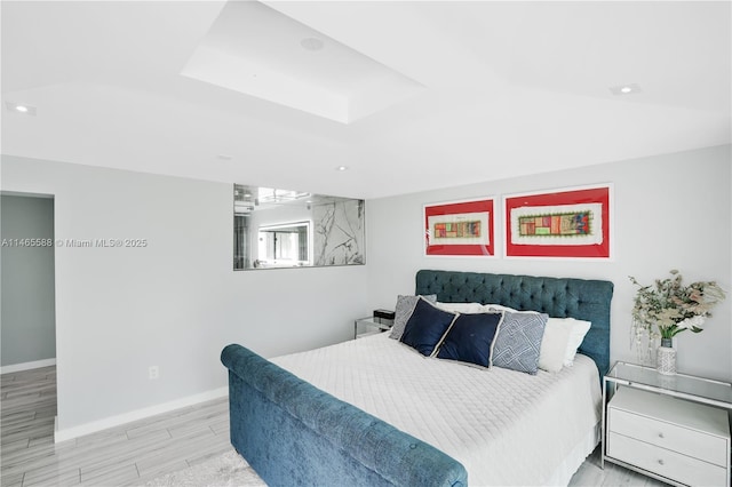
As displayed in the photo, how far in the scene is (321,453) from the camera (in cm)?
173

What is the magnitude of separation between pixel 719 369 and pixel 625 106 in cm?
186

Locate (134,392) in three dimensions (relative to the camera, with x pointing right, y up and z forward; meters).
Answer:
(-2.08, -1.34, 3.23)

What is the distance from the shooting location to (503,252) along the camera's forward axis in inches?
138

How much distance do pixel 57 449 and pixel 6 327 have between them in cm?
268

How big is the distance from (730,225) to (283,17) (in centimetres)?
301

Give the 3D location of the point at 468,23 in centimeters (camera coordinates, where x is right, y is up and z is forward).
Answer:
(42, 90, 146)

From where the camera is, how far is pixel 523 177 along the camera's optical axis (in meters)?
3.35

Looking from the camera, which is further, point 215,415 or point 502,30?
point 215,415

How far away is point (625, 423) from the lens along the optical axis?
7.77 feet

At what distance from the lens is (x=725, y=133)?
2.24m

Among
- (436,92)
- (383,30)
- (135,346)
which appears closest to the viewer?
(383,30)

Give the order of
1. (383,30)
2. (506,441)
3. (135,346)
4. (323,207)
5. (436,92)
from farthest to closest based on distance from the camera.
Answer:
(323,207) > (135,346) > (436,92) > (506,441) > (383,30)

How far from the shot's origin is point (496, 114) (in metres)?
2.52

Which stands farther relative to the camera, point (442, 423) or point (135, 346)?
point (135, 346)

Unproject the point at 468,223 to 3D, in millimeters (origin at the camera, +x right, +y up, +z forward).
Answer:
(1077, 211, 3777)

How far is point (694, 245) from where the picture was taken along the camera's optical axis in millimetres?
2480

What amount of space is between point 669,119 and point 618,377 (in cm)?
172

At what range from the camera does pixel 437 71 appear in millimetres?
1852

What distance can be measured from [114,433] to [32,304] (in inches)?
108

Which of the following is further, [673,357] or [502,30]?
[673,357]

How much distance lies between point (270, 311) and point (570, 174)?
3315 mm

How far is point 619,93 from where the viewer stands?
1905mm
